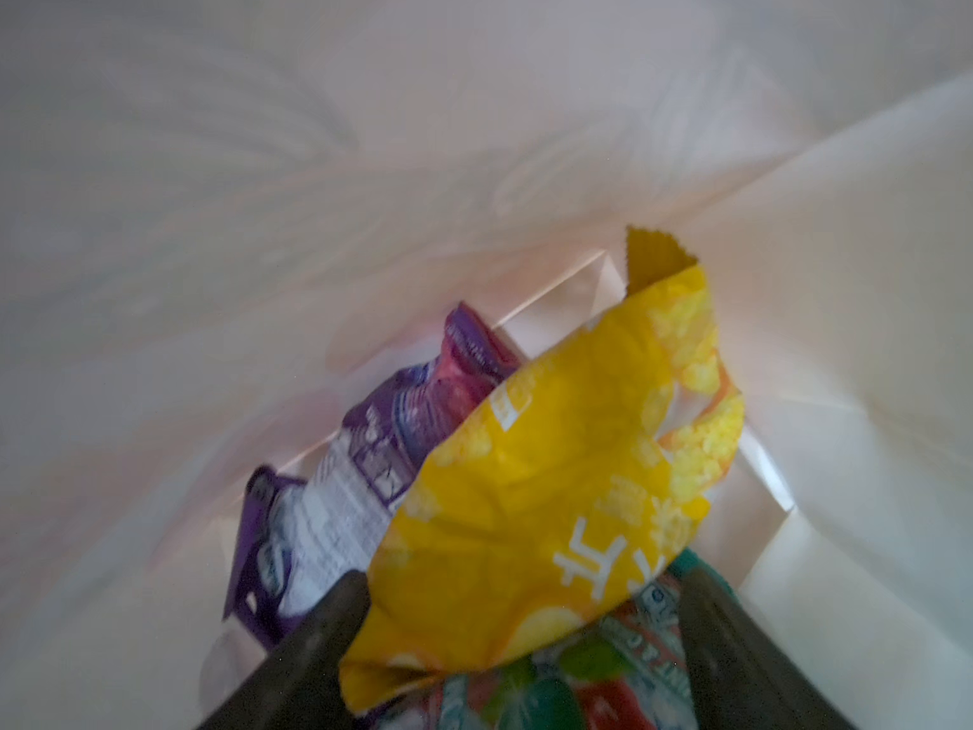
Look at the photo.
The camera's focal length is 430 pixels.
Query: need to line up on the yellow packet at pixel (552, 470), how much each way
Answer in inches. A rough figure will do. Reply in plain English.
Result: The move is 0 inches right and 1 inch up.
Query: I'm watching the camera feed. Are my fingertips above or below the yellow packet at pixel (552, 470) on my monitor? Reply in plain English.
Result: In the picture, the fingertips are below the yellow packet at pixel (552, 470).
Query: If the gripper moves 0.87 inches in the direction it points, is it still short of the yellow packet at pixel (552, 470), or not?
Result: no
